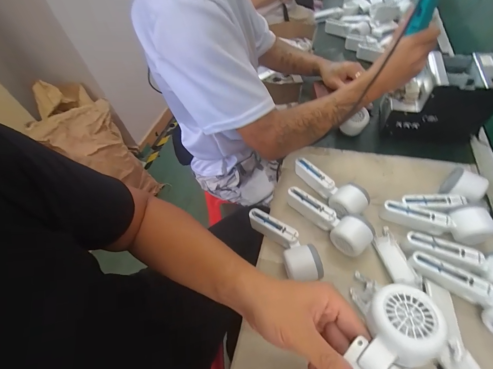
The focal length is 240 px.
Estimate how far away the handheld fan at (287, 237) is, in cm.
43.9
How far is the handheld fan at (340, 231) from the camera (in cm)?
45.6
